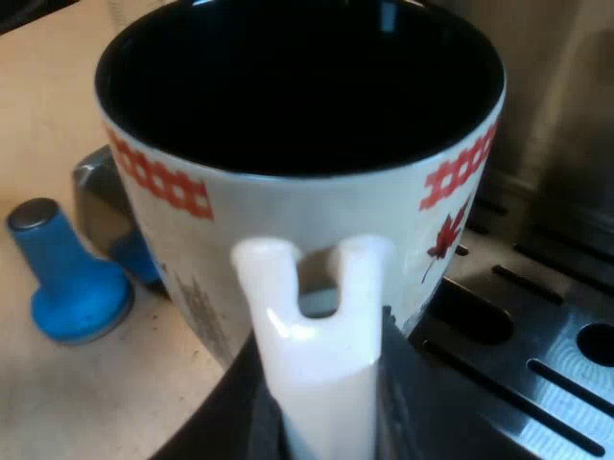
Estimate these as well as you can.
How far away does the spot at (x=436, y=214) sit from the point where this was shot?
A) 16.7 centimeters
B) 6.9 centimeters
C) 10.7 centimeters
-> C
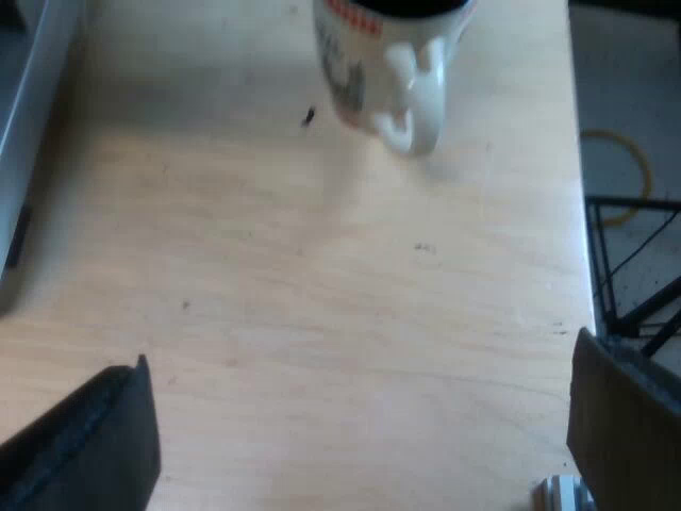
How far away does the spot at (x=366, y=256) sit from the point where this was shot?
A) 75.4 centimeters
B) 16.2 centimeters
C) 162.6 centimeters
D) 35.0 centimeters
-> D
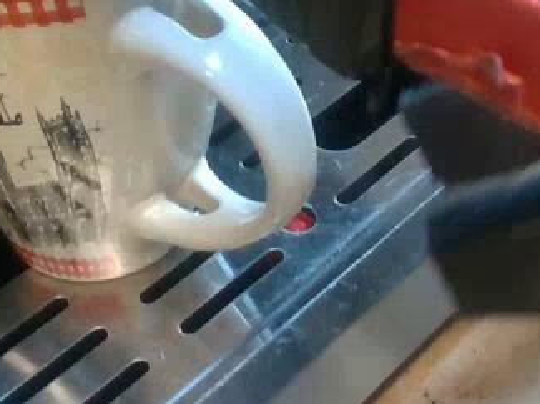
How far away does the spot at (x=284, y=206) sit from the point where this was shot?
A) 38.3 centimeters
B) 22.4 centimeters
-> B
